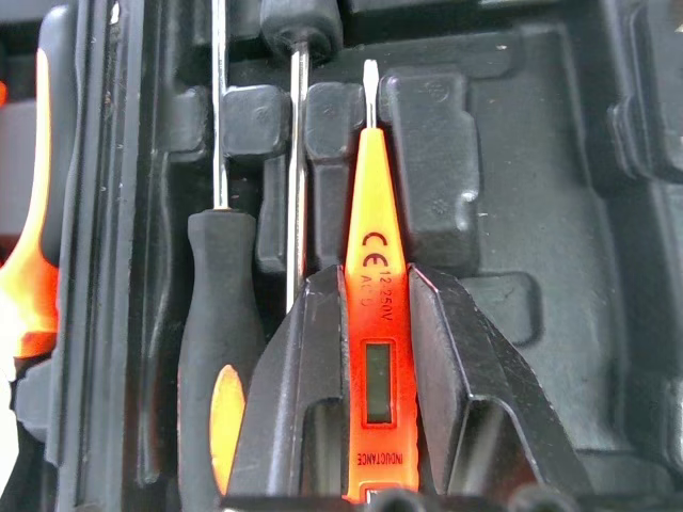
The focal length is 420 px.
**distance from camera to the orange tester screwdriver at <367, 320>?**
9.6 cm

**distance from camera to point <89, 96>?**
11.1 cm

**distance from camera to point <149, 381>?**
10.4 cm

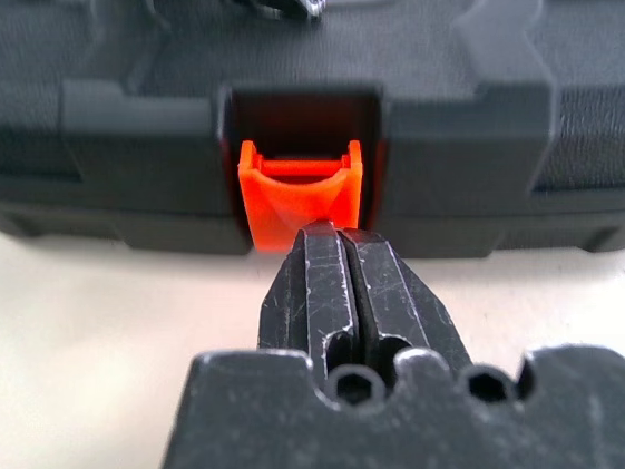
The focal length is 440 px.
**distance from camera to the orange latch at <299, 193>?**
9.3 cm

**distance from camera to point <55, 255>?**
14.9 cm

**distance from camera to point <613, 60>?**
10.0 cm

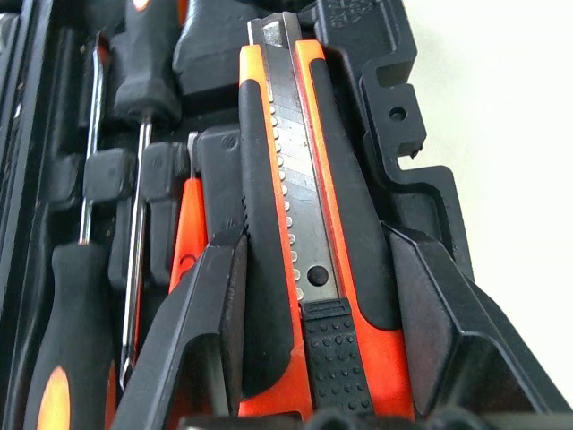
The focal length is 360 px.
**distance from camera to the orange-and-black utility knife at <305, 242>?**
9.0 cm

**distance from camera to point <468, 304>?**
6.2 cm

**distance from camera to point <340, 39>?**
12.2 cm

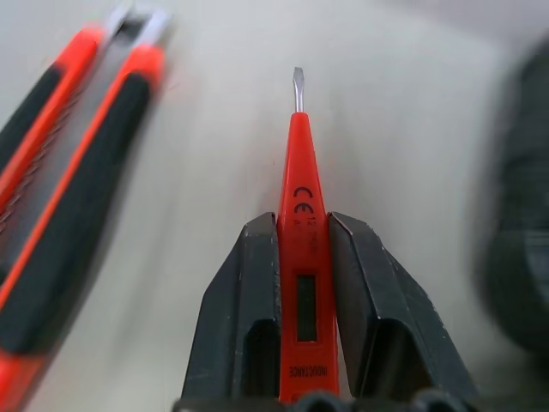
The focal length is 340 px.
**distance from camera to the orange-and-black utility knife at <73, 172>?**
9.9 cm

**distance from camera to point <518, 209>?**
10.6 cm

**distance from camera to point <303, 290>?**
8.4 cm

